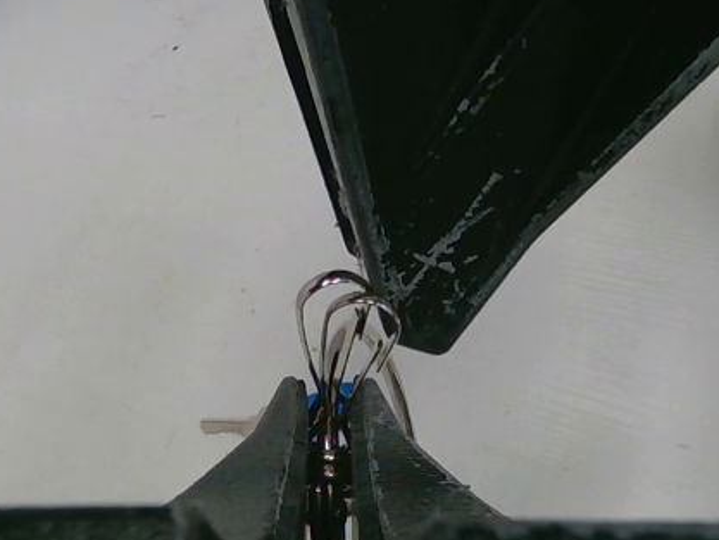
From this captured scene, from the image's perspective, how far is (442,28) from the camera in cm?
9.1

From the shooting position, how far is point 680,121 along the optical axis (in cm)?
39.6

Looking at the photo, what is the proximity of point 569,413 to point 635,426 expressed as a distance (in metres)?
0.029

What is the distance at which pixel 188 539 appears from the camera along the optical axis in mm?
39

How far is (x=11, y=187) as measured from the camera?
505 mm

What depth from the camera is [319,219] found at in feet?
1.371

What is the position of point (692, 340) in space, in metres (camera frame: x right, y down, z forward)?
(0.159, 0.034, 0.326)

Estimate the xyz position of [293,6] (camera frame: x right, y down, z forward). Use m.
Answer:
(-0.008, -0.032, 0.083)

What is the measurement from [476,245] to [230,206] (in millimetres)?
348

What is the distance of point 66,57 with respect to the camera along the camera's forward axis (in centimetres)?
57.8

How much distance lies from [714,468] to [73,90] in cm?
52.1

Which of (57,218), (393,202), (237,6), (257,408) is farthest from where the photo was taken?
(237,6)

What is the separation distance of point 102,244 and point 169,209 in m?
0.051

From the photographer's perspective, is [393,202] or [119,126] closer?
[393,202]

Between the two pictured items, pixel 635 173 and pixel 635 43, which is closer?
pixel 635 43

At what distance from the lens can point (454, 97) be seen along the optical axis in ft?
0.317

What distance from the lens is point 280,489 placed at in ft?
0.276

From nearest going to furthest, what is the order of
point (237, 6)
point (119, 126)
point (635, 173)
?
point (635, 173), point (119, 126), point (237, 6)

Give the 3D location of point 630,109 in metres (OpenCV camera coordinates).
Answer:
(0.038, -0.022, 0.097)

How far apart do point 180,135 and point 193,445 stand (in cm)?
23.8

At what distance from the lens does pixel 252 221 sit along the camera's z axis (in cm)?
43.0

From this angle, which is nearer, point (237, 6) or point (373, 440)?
point (373, 440)

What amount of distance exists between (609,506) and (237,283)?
235mm
